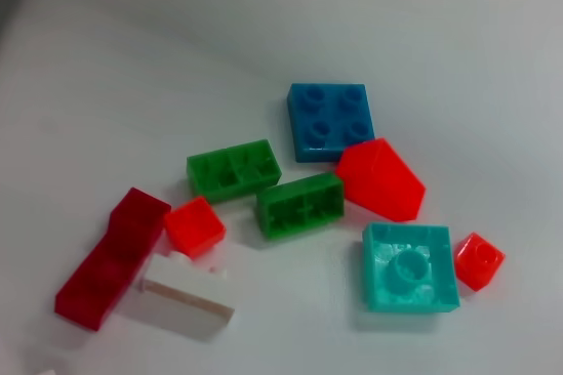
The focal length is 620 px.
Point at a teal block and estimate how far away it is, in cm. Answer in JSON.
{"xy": [407, 266], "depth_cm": 23.0}
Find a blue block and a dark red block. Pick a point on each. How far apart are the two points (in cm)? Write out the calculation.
Blue block: pixel (330, 121), depth ≈ 25.0 cm
Dark red block: pixel (111, 257), depth ≈ 20.6 cm
Difference across the image ≈ 9.2 cm
Depth difference = 25.0 - 20.6 = 4.4 cm
Total distance = √(difference across the image² + depth difference²) = √(9.2² + 4.4²) = 10.2 cm
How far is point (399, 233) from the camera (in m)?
0.233
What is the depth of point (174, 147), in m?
0.238
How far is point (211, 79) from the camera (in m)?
0.254
